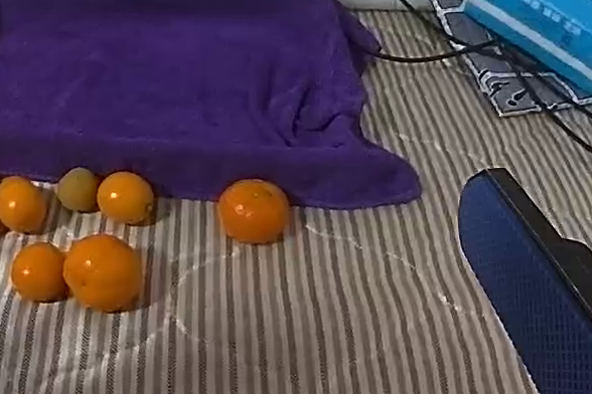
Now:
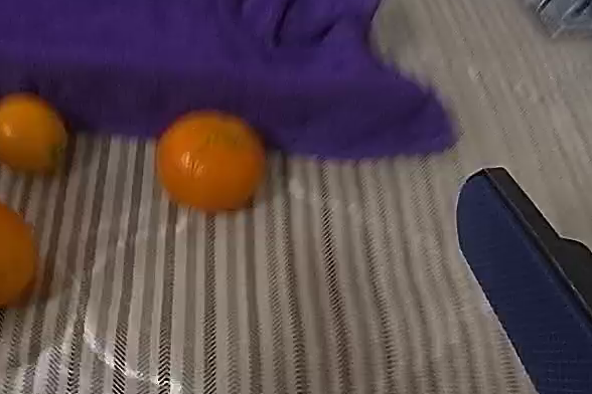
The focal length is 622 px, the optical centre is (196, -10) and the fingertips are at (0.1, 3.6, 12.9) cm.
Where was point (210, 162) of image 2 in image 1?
[255, 209]
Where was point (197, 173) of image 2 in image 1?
[246, 217]
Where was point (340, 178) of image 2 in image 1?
[341, 220]
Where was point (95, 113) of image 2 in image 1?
[171, 183]
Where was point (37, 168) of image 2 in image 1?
[133, 220]
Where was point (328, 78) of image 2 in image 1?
[331, 152]
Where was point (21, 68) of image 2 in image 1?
[119, 152]
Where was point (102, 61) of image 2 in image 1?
[170, 146]
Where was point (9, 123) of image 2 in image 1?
[114, 190]
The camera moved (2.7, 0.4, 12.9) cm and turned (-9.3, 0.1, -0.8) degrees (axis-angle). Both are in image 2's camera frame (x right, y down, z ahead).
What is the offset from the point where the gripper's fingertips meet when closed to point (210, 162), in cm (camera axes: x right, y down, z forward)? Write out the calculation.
In image 1: (255, 209)
Lens distortion: too large to triangulate
Depth by eye ~ 23.2 cm
Right of the camera ~ 0.6 cm
Down from the camera ~ 6.6 cm
From the fingertips = (right, down, depth) - fingertips = (0.6, 6.6, 23.2) - (0.1, 3.6, 12.9) = (0.5, 3.0, 10.3) cm
Is that point where the fingertips would close? no
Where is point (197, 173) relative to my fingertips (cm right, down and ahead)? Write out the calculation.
In image 1: (246, 217)
Lens distortion: too large to triangulate
Depth by eye ~ 23.2 cm
Right of the camera ~ 0.1 cm
Down from the camera ~ 7.0 cm
From the fingertips = (right, down, depth) - fingertips = (0.1, 7.0, 23.2) - (0.1, 3.6, 12.9) = (0.0, 3.4, 10.3) cm
Is that point where the fingertips would close? no
